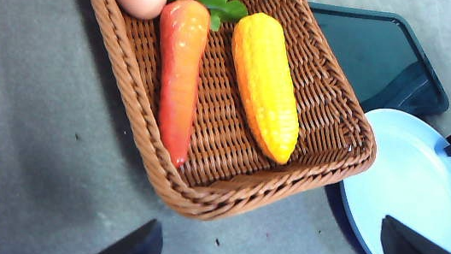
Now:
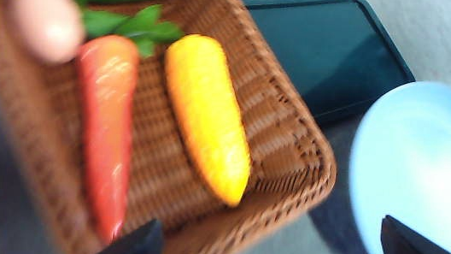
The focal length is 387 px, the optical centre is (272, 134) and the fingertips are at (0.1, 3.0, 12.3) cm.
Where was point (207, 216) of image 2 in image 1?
[256, 172]
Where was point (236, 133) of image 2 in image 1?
[289, 101]
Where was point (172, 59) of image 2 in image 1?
[239, 31]
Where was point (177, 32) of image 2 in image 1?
[244, 11]
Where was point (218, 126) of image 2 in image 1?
[274, 91]
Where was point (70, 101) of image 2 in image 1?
[150, 52]
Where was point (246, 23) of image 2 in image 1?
[305, 12]
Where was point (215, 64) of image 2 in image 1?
[278, 38]
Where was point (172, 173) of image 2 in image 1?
[230, 129]
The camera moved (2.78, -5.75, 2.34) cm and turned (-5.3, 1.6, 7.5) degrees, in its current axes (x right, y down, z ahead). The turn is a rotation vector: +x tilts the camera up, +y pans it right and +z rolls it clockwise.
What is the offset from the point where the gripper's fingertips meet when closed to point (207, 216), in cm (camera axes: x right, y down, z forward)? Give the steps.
In image 1: (256, 172)
Lens distortion: small
With the camera's turn undone = (256, 172) rotated by (5.3, -1.6, -7.5) degrees = (248, 139)
Disparity in y = 139 − 216 = -77 px
Pixels from centre = 139 − 134 = 5 px
Depth = (focal length × move down − pixels from centre × move ahead) / disparity = (387 × (-5.75) − 5 × 2.34) / (-77) = (-2225.25 − 11.7) / (-77) = -2236.95 / (-77) = 29.1 cm
Right of the camera = (x − centre x) × depth / focal length = (207 − 272) × 29.1 / 387 = -4.9 cm
Down from the camera = (y − centre y) × depth / focal length = (216 − 134) × 29.1 / 387 = 6.2 cm
From the fingertips = (right, down, depth) − fingertips = (-4.9, 6.2, 29.1) − (0.1, 3.0, 12.3) = (-5.0, 3.2, 16.8) cm
Would closing now pinch that exact spot? no
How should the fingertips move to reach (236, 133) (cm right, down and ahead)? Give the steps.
In image 1: (289, 101)
Lens distortion: small
With the camera's turn undone = (289, 101) rotated by (5.3, -1.6, -7.5) degrees = (271, 63)
Disparity in y = 63 − 133 = -70 px
Pixels from centre = 63 − 134 = -71 px
Depth = (focal length × move down − pixels from centre × move ahead) / disparity = (387 × (-5.75) − (-71) × 2.34) / (-70) = (-2225.25 − (-166.14)) / (-70) = -2059.11 / (-70) = 29.4 cm
Right of the camera = (x − centre x) × depth / focal length = (236 − 272) × 29.4 / 387 = -2.7 cm
Down from the camera = (y − centre y) × depth / focal length = (133 − 134) × 29.4 / 387 = -0.1 cm
From the fingertips = (right, down, depth) − fingertips = (-2.7, -0.1, 29.4) − (0.1, 3.0, 12.3) = (-2.8, -3.1, 17.1) cm
Would closing now pinch that exact spot? no
